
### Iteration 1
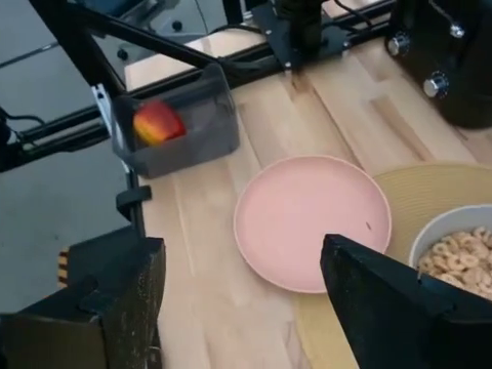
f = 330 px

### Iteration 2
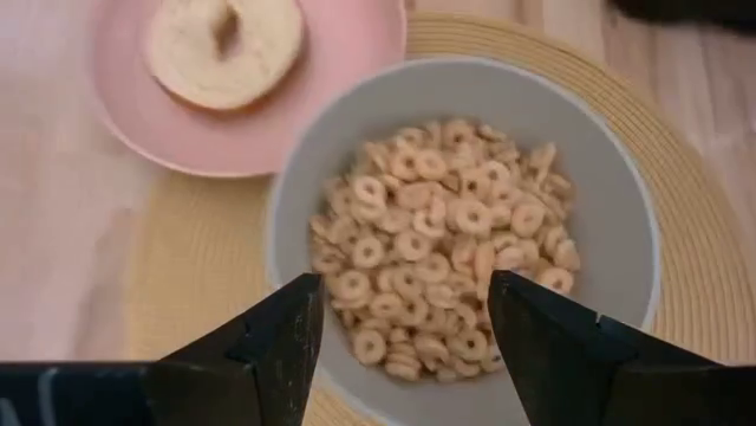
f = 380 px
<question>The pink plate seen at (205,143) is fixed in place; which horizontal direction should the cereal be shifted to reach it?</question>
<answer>Left</answer>
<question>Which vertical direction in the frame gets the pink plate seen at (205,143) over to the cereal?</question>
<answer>Down</answer>
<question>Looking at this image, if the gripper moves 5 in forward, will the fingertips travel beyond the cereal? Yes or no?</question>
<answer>Yes</answer>
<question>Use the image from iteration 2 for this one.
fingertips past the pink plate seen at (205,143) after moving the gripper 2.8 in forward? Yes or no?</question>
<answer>No</answer>
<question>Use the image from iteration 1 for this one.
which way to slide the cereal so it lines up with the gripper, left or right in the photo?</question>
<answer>Left</answer>
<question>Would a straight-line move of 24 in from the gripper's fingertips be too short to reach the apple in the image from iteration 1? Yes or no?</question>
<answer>No</answer>
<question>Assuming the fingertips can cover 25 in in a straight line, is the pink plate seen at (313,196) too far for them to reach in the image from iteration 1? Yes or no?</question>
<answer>No</answer>
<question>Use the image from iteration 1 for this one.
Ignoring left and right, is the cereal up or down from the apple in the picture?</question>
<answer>Down</answer>
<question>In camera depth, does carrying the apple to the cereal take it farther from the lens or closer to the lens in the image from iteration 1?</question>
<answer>Closer</answer>
